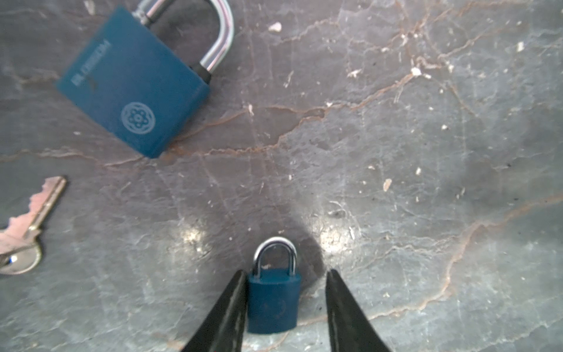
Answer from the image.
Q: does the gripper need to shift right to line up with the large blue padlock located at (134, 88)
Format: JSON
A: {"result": false}
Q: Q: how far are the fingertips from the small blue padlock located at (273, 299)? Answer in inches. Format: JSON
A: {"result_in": 0.3}
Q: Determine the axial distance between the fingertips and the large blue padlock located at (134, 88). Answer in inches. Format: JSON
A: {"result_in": 0.5}
